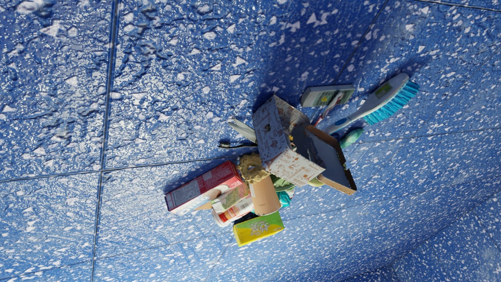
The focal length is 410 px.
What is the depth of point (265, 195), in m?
1.11
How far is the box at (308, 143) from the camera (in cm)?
94.8
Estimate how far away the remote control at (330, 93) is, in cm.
98.1
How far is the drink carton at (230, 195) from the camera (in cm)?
115.3
